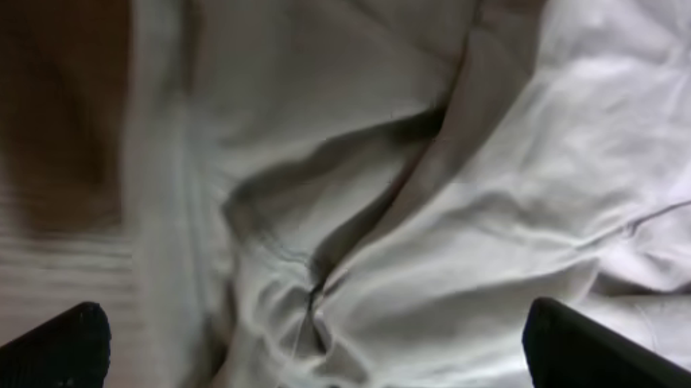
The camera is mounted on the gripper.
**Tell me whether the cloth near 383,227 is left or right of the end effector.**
Right.

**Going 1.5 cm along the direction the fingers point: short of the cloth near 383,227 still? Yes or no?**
Yes.

